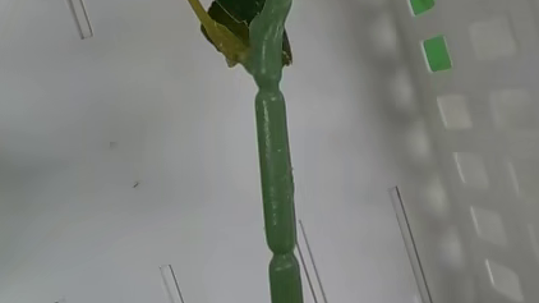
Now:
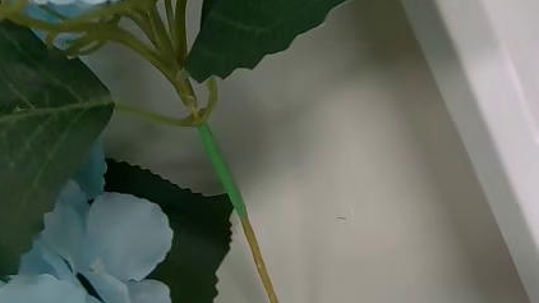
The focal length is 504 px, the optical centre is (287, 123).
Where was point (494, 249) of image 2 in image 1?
out of view
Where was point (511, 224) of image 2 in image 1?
out of view
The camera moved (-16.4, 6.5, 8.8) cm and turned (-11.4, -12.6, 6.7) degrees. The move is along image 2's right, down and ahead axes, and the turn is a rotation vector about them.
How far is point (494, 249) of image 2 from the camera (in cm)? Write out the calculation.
Match in image 1: out of view, so can't triangulate
Depth ~ 18.3 cm
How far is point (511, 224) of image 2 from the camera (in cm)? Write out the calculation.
Match in image 1: out of view, so can't triangulate
Depth ~ 14.8 cm
